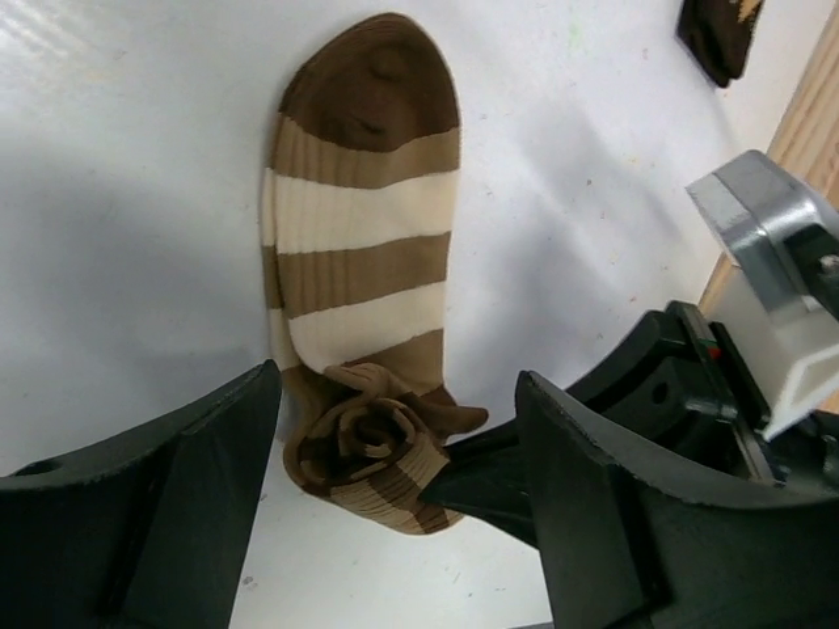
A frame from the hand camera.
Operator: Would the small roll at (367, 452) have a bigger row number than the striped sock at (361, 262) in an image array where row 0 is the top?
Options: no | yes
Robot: yes
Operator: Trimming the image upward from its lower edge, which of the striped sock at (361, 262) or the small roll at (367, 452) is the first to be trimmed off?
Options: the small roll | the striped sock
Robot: the small roll
